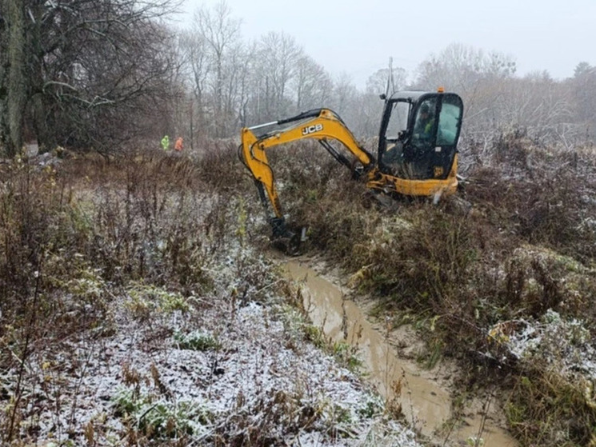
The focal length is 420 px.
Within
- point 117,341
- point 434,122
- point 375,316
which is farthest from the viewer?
point 434,122

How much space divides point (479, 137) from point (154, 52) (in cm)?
1101

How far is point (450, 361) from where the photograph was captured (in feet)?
16.4

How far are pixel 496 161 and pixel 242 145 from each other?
7.64m

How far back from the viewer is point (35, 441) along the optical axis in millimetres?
2469

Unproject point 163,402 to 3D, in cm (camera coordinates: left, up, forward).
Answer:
(94, -126, 293)

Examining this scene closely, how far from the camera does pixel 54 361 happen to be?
10.2ft

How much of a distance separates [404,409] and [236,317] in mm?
1991

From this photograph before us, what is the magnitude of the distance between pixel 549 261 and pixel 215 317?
4.35 meters

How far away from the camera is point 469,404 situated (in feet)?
14.6

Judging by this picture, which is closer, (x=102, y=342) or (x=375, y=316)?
(x=102, y=342)

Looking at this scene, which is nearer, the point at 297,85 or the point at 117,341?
the point at 117,341

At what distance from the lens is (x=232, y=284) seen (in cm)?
529

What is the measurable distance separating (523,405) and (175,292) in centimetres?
379

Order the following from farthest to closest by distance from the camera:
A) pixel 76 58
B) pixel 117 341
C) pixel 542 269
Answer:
pixel 76 58 → pixel 542 269 → pixel 117 341

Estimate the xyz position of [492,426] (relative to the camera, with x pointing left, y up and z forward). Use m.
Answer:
(-1.93, -2.01, 4.15)

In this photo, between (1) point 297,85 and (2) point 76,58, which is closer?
(2) point 76,58

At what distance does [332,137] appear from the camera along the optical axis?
8.20m

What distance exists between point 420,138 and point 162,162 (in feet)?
21.0

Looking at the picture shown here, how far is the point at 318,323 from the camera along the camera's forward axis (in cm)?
615

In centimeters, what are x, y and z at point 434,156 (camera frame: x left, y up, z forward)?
(-272, 134, 833)

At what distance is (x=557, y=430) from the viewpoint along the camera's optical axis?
3784 millimetres

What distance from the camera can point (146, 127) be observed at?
642 inches
